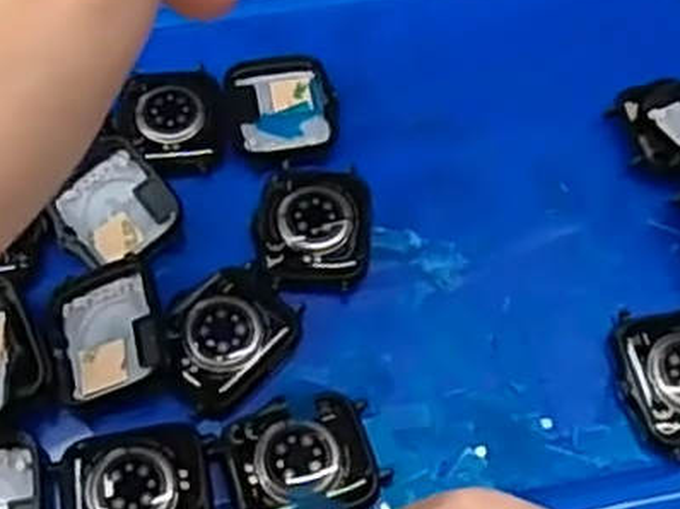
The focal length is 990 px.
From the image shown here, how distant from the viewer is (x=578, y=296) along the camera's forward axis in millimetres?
326

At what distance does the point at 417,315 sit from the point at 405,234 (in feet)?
0.094

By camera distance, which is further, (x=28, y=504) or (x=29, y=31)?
(x=28, y=504)

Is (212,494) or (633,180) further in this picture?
(633,180)

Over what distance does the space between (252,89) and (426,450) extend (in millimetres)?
144

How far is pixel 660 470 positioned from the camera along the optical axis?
29.9 centimetres

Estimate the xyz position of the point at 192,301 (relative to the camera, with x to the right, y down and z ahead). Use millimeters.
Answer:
(-47, 15, 312)

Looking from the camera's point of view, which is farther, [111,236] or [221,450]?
[111,236]

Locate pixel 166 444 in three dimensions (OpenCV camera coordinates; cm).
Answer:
(-5.0, 5.5, 28.9)

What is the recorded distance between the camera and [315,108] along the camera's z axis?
0.357 m

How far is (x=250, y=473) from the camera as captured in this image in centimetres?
28.7

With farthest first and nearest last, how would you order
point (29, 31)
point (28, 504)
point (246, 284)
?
point (246, 284) > point (28, 504) > point (29, 31)

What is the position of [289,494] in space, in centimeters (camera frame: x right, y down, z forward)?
(-1.4, 6.8, 28.4)

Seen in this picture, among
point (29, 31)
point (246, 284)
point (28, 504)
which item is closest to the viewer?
point (29, 31)

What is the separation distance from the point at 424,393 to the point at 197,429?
71mm

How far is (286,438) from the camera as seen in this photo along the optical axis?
29.0 cm

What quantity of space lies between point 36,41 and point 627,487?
234 millimetres

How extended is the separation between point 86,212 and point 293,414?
0.100 metres

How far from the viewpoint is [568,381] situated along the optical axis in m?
0.313

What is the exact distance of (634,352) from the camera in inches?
12.30

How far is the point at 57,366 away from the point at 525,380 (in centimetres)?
14.5

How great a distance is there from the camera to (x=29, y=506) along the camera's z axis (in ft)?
0.936

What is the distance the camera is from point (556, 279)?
0.329 meters
